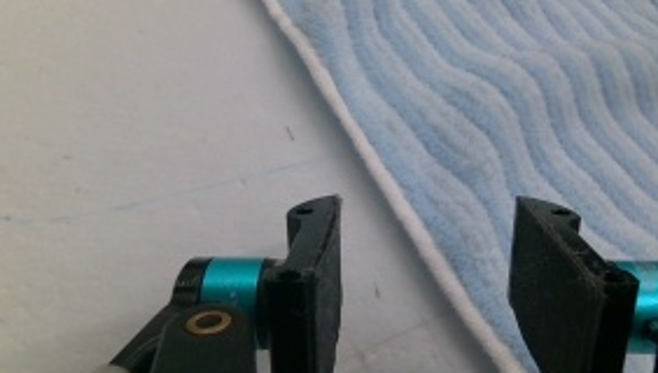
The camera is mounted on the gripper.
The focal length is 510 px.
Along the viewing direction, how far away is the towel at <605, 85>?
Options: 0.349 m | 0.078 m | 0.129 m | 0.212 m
0.212 m
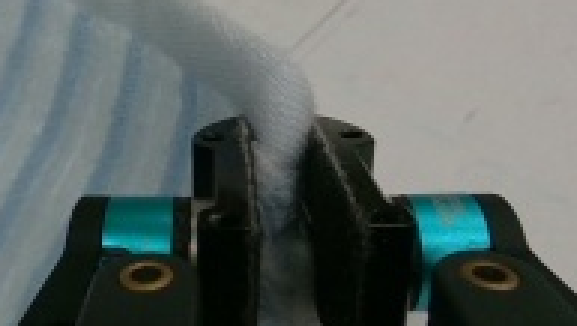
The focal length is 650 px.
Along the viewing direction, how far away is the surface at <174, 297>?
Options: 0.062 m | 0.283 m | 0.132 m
0.062 m
